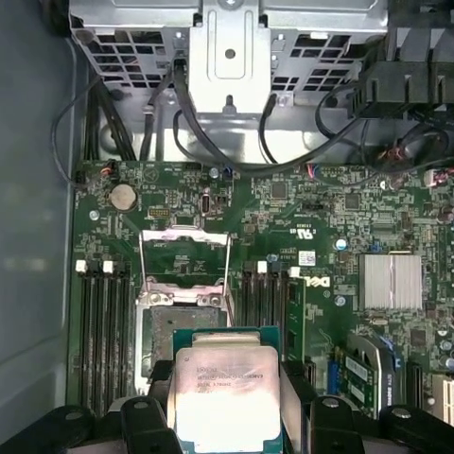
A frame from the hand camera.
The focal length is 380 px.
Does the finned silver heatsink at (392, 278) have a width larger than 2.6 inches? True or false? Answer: false
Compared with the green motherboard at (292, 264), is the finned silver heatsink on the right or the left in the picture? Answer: right
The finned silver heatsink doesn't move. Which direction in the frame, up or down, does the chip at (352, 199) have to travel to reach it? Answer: down
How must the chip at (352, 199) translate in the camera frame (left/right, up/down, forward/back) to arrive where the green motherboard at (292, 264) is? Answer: left: 1.9 inches, down: 2.0 inches, back: 0.1 inches
